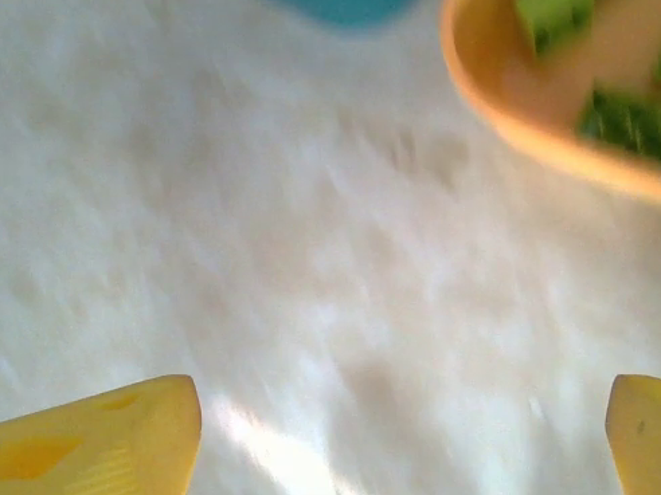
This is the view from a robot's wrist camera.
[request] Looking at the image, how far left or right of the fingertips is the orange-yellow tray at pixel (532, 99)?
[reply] right 65 mm
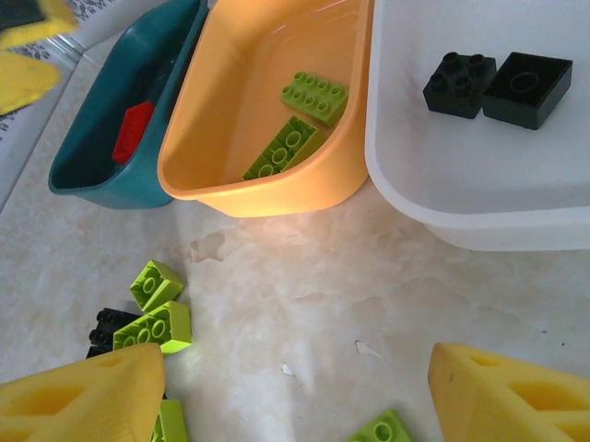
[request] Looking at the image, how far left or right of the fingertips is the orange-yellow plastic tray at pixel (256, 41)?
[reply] left 39 mm
